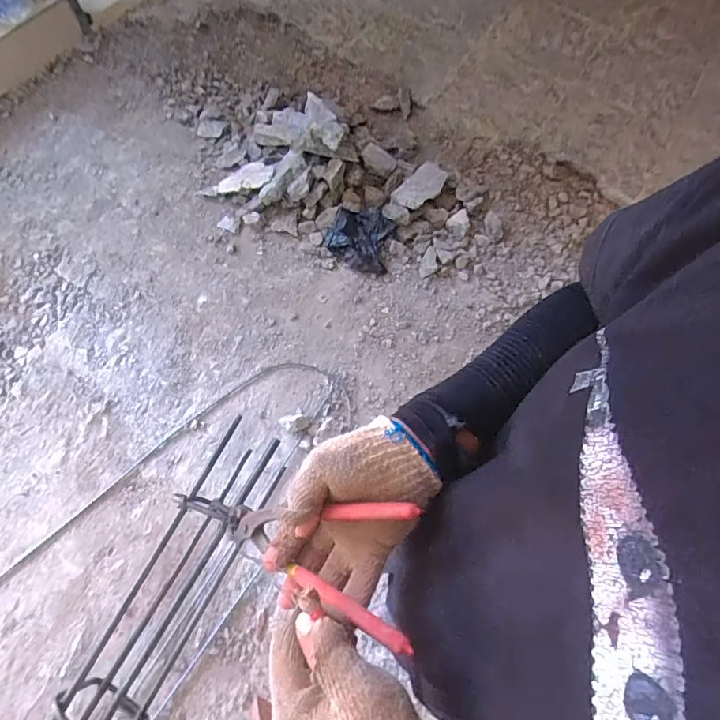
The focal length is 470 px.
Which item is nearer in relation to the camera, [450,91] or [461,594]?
[461,594]

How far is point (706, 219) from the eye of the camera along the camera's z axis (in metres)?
0.243

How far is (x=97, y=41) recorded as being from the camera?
2191mm

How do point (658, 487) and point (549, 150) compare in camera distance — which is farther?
point (549, 150)

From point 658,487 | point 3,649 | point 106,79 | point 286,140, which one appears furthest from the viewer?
point 106,79

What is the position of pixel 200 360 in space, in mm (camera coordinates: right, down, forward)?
(-549, 1, 1605)

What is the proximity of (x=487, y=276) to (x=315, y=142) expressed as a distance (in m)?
0.823

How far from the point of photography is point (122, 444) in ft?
4.834

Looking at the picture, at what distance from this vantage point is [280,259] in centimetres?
177.4

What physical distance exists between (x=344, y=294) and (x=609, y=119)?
1720 mm

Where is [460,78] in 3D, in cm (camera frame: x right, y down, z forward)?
(47.8, -133.6, 221.8)

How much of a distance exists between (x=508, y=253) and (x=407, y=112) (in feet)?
2.678

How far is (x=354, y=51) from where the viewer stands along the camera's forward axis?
2.256 meters

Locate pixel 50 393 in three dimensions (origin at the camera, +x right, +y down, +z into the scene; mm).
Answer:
(-1016, 110, 1536)

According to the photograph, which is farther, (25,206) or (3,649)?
(25,206)

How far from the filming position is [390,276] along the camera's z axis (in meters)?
1.779

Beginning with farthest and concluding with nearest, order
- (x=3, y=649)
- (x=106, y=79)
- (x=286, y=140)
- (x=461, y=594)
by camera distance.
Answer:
(x=106, y=79) → (x=286, y=140) → (x=3, y=649) → (x=461, y=594)

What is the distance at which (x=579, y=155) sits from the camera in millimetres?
2216

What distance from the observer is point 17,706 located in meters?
1.209

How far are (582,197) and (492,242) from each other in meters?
0.552

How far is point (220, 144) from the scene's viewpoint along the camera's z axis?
1956 mm

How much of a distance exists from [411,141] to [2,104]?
69.21 inches

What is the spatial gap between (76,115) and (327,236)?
1.252 metres
